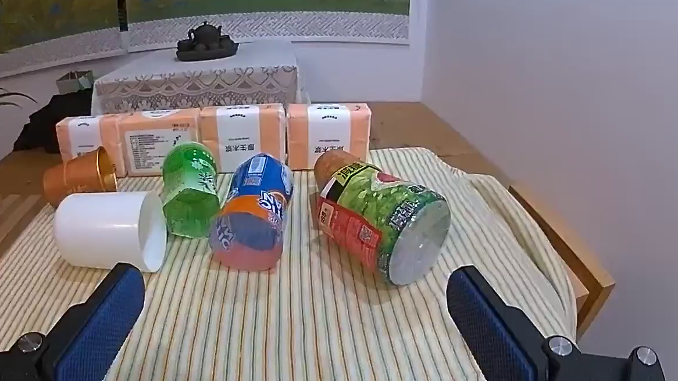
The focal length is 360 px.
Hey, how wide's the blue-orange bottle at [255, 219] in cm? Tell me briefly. About 5.6 cm across.
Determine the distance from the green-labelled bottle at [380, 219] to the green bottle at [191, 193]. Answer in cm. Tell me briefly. ~17.7 cm
